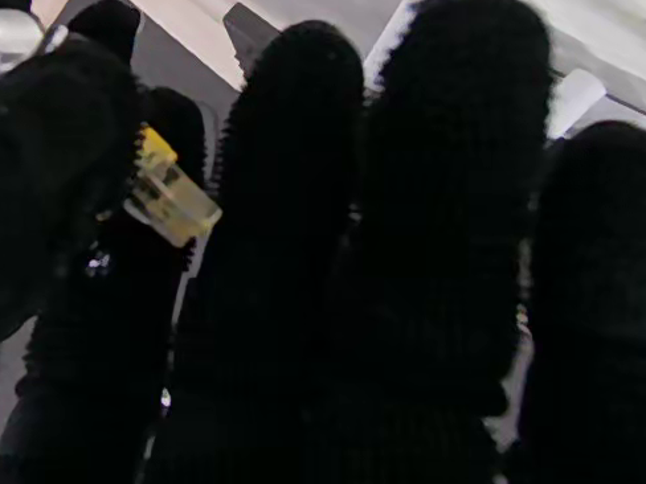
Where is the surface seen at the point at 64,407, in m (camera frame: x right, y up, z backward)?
(-0.044, -0.028, -0.119)

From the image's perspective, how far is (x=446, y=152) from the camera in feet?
0.284

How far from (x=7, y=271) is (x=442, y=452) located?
0.177 ft

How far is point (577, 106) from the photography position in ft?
0.920

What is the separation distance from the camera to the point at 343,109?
0.332ft

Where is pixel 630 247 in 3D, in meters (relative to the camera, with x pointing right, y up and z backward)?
(0.038, 0.000, -0.104)

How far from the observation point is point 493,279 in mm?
92

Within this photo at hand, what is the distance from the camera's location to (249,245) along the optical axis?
0.100 m

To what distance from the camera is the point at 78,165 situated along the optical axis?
0.246 ft

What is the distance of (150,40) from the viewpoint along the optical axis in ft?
2.051

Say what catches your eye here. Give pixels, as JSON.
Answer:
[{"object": "clear plug", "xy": [168, 189]}]

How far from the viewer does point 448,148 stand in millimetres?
86
